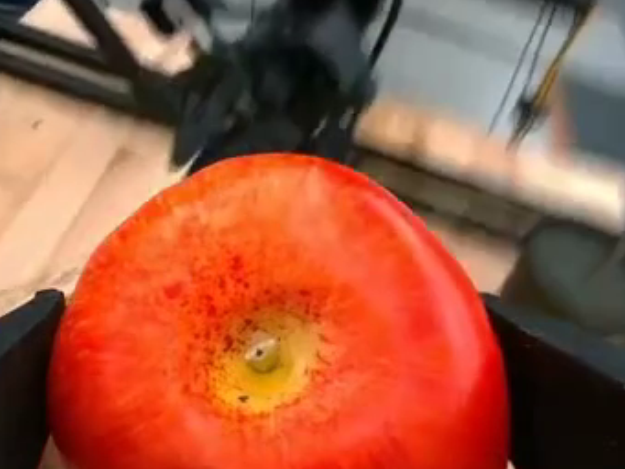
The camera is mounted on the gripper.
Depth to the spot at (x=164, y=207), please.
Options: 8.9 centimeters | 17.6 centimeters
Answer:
8.9 centimeters
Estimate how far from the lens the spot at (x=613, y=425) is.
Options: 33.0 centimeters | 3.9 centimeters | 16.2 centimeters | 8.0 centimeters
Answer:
8.0 centimeters
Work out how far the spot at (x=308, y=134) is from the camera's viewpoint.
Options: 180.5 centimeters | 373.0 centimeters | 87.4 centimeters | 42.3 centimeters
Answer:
42.3 centimeters
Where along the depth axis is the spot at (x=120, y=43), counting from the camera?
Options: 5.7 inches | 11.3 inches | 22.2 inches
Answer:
22.2 inches
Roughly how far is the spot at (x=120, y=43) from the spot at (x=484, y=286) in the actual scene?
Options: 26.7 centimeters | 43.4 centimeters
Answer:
43.4 centimeters
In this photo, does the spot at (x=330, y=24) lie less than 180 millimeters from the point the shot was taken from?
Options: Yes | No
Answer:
No
